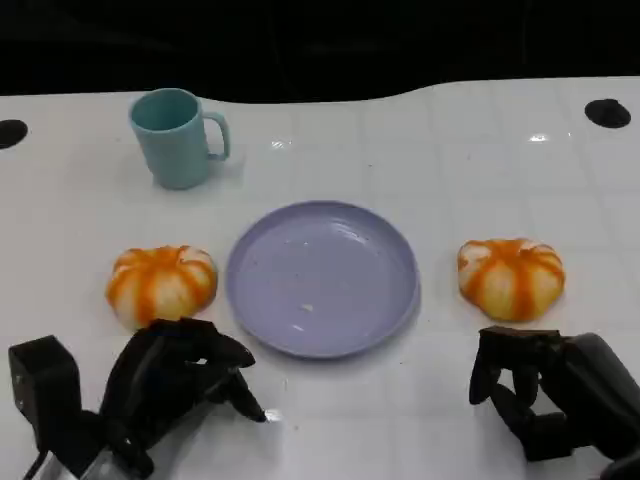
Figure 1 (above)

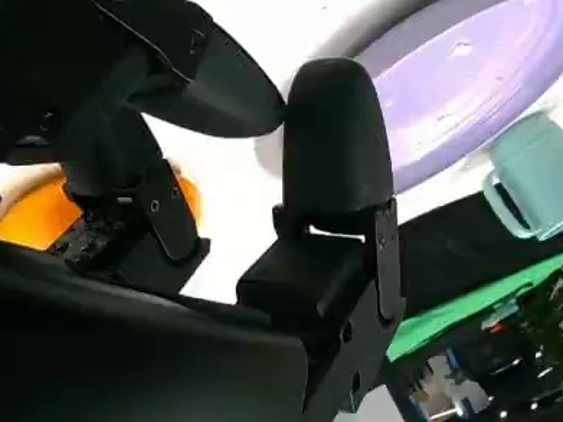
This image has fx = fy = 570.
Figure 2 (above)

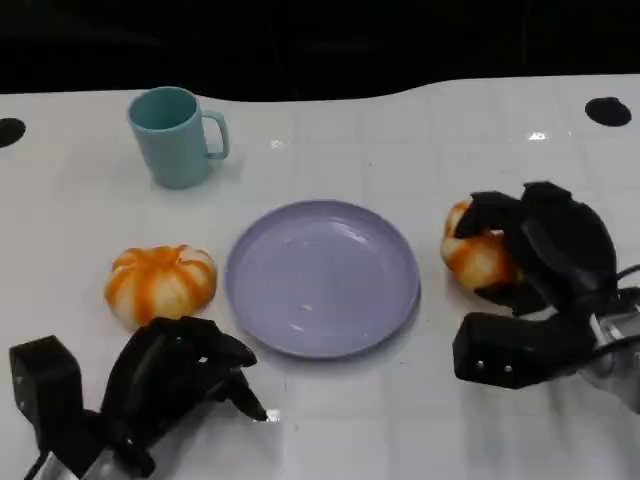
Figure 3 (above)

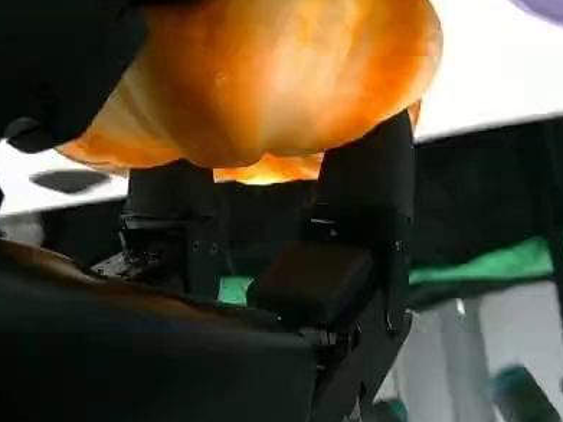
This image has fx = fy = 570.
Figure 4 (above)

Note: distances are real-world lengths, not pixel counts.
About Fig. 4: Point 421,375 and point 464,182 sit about 104.4 centimetres from each other.
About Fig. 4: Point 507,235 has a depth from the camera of 69.2 centimetres.
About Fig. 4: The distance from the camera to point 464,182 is 71.8 centimetres.
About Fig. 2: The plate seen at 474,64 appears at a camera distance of 31.9 centimetres.
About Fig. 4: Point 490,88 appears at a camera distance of 34.2 centimetres.
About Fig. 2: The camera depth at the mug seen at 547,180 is 46.6 centimetres.
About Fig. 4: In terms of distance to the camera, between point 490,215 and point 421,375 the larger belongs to point 421,375.
